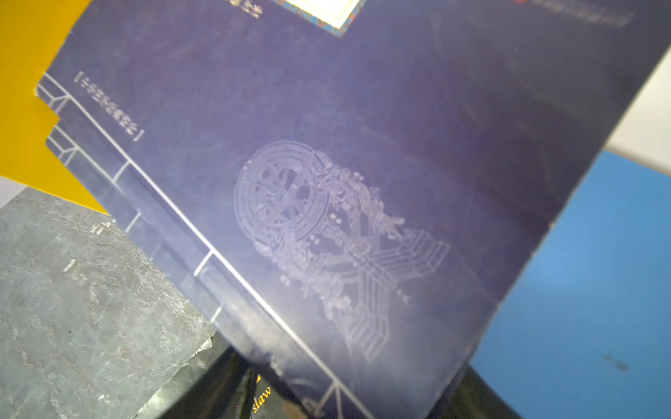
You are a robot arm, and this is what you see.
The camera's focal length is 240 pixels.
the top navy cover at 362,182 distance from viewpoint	7 centimetres.
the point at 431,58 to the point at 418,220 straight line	5 centimetres.
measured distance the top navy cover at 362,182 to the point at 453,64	4 centimetres.
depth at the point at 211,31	9 centimetres.
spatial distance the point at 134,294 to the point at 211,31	32 centimetres.
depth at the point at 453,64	7 centimetres.
